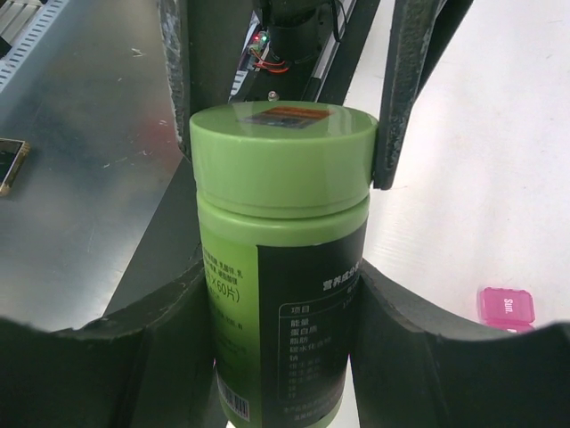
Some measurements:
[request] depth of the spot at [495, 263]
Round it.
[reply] 33cm.
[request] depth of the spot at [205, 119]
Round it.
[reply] 9cm.
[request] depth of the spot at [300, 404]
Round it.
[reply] 11cm.
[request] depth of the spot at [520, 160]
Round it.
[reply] 37cm.
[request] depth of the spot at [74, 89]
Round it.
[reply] 49cm.
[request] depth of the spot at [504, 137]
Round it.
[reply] 38cm.
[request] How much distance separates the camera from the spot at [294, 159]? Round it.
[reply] 7cm.
